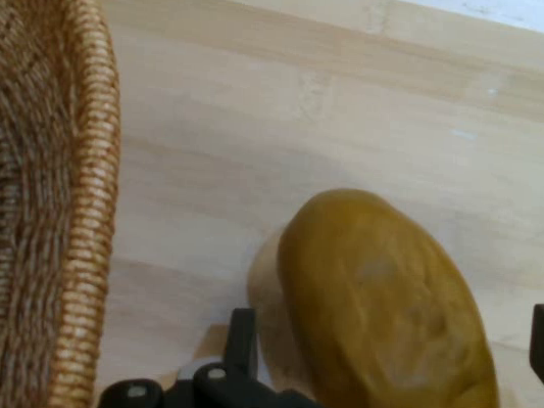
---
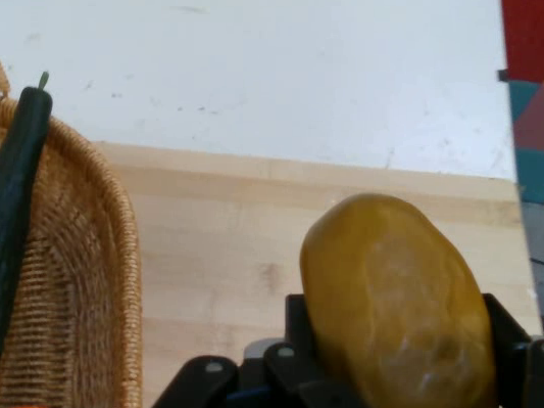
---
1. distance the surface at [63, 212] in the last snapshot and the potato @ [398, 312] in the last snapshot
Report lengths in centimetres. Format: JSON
{"estimate_cm": 32.8}
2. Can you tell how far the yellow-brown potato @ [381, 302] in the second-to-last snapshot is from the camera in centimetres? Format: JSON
{"estimate_cm": 17.4}
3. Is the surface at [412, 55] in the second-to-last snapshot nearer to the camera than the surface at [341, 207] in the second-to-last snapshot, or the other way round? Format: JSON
{"estimate": "surface at [341, 207] in the second-to-last snapshot"}
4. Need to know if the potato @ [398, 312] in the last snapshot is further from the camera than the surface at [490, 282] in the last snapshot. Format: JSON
{"estimate": false}
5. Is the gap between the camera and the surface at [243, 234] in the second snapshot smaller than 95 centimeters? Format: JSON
{"estimate": true}
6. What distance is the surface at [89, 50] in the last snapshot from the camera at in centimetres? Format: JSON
{"estimate_cm": 55.4}
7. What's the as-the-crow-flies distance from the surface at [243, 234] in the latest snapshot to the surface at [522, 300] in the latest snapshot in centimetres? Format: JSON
{"estimate_cm": 20.5}
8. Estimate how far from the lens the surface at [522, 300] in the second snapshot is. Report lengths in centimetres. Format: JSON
{"estimate_cm": 44.1}
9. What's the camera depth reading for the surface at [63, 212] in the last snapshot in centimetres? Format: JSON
{"estimate_cm": 42.6}
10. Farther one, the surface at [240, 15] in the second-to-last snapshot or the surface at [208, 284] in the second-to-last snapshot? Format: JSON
{"estimate": "surface at [240, 15] in the second-to-last snapshot"}
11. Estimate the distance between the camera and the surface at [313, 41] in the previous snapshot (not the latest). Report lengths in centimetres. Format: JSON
{"estimate_cm": 27.4}
